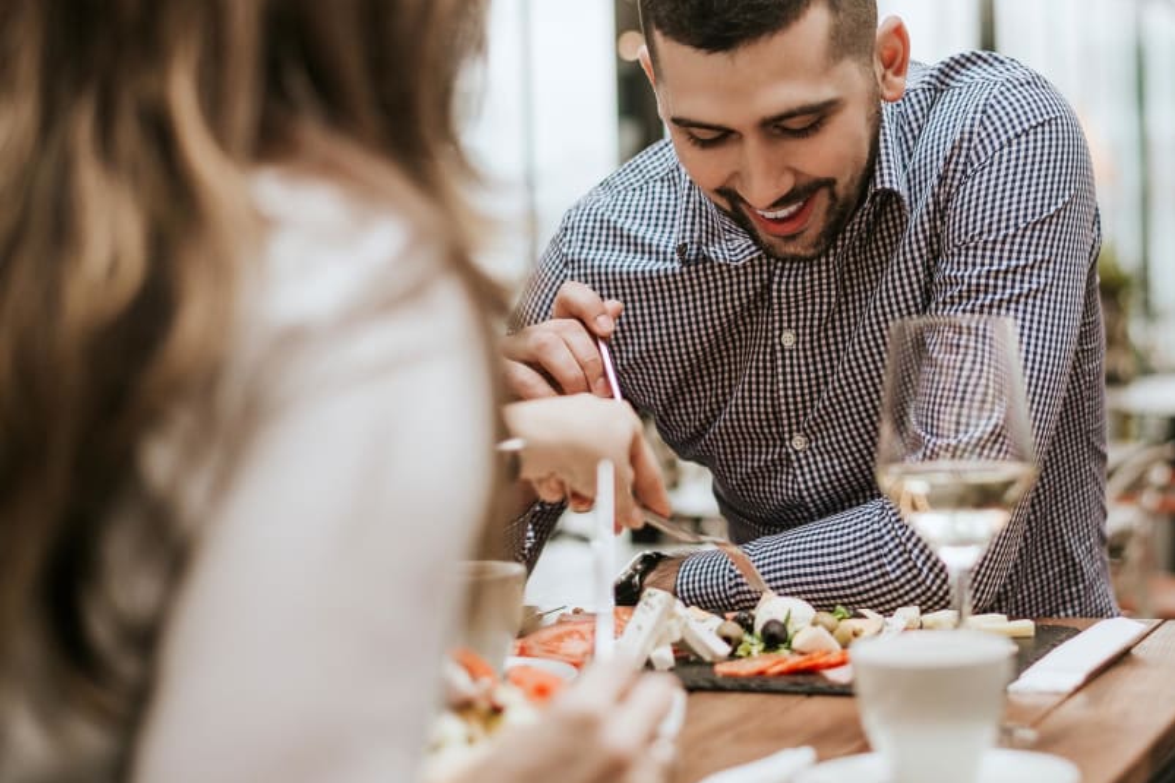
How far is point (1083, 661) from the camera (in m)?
1.290
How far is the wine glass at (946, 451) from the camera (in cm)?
113.6
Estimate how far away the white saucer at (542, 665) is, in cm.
128.0
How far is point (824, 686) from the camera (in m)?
1.271
